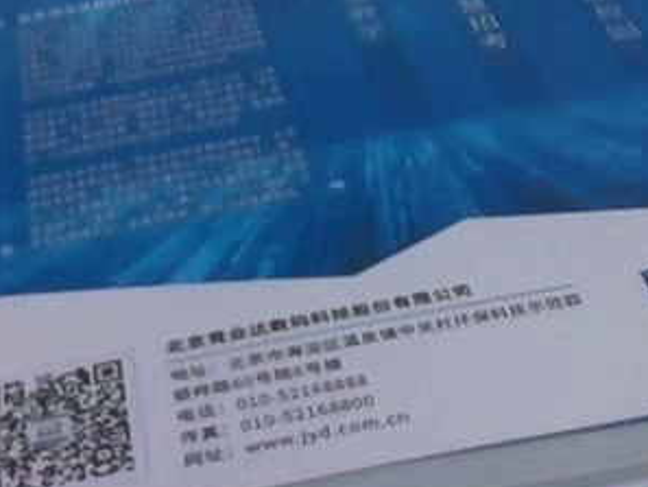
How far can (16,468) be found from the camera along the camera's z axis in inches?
8.56

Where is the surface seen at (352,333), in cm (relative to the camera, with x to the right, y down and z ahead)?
(0.5, 1.6, 23.4)

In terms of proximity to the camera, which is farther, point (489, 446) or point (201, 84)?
point (201, 84)

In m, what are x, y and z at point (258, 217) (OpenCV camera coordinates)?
(-0.013, -0.005, 0.262)

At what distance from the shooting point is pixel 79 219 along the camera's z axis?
0.267 m

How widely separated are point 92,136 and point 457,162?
0.081 m

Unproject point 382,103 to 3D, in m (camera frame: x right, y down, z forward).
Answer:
(0.013, -0.031, 0.290)

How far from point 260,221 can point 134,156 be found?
3.8cm

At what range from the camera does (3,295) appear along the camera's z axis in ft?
0.823

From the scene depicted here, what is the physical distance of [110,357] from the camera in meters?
0.235

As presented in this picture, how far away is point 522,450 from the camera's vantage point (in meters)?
0.215

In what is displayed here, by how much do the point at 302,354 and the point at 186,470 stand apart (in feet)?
0.101

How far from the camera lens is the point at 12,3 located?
1.118 feet

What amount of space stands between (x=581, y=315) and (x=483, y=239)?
0.027 metres

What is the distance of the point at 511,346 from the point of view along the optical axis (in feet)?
0.752

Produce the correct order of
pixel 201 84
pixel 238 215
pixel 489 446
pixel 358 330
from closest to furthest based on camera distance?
pixel 489 446 < pixel 358 330 < pixel 238 215 < pixel 201 84

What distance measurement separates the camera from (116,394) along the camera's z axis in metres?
0.228

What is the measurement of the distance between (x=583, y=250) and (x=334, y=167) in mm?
56

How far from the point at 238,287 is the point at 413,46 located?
0.088m

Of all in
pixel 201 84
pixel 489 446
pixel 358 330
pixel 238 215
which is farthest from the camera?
pixel 201 84

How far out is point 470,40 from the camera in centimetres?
30.7

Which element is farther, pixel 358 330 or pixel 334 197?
pixel 334 197

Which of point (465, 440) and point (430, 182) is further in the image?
point (430, 182)
